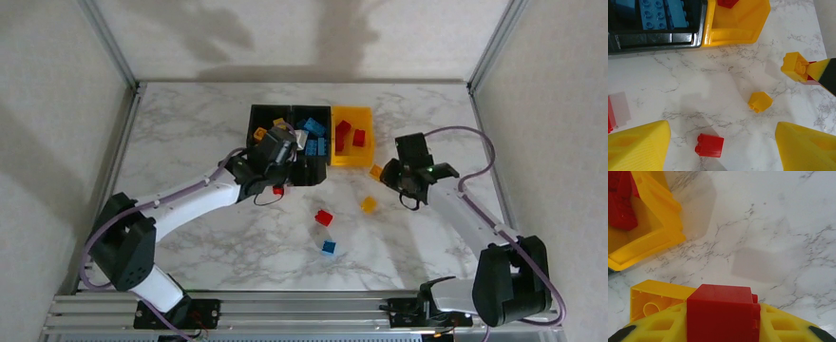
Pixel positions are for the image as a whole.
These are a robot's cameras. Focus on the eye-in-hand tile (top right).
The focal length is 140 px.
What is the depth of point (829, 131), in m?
0.43
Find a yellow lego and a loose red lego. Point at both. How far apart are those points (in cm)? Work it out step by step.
Yellow lego: pixel (796, 66), depth ≈ 20.8 cm
Loose red lego: pixel (710, 145), depth ≈ 22.1 cm
Offset in the image plane ≈ 18.0 cm
Depth offset = 22.1 − 20.8 = 1.3 cm
Total distance = √(offset in the image plane² + depth offset²) = √(18.0² + 1.3²) = 18.0 cm
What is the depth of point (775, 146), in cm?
31.2
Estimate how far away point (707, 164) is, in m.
0.23
